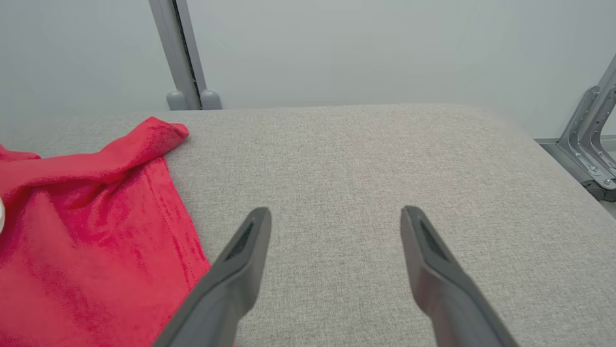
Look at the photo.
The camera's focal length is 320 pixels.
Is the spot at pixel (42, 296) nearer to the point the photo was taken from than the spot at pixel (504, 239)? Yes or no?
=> yes
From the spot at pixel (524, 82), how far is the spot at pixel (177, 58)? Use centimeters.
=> approximately 79.8 cm
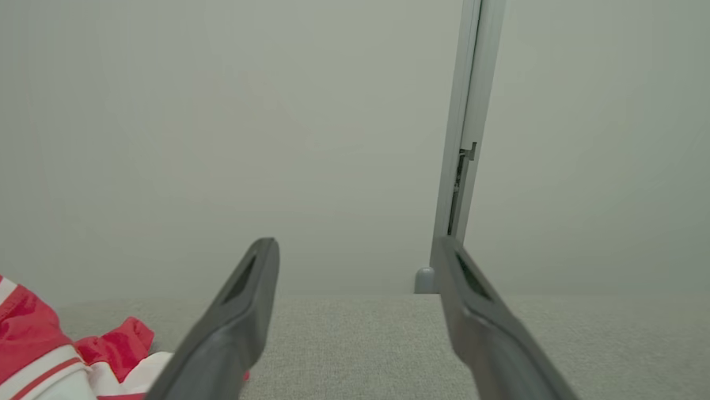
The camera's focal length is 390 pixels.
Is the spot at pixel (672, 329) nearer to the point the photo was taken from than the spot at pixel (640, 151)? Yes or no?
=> yes
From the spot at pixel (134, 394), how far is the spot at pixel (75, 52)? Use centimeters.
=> approximately 62.0 cm
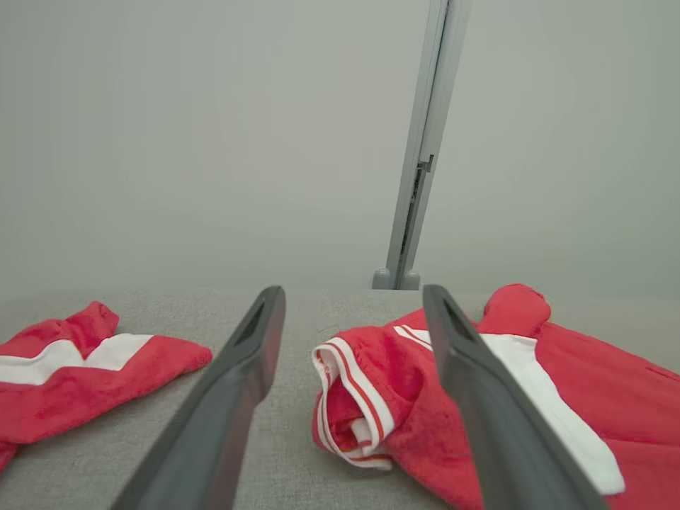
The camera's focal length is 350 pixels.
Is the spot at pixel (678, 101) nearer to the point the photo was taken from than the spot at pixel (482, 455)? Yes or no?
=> no
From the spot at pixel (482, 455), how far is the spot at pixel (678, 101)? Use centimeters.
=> approximately 102.5 cm
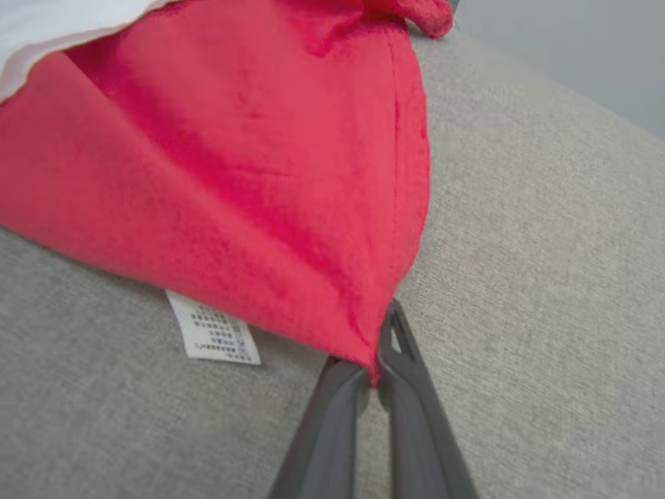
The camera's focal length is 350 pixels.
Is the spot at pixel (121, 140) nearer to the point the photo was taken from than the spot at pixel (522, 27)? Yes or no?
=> yes
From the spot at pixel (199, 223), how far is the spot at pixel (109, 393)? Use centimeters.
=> approximately 6.1 cm
